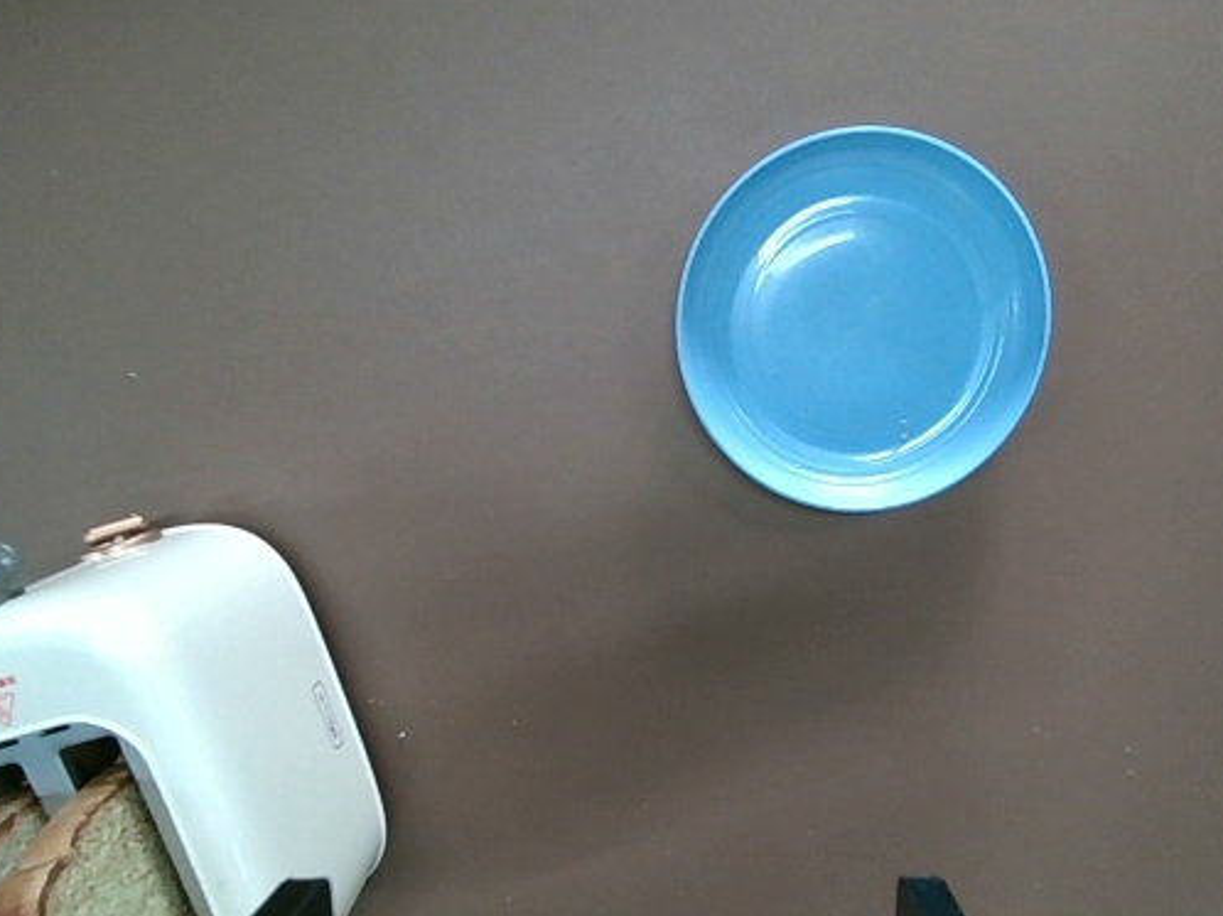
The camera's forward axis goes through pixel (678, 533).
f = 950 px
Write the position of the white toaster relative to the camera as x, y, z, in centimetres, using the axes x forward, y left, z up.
(41.0, 20.5, -6.1)
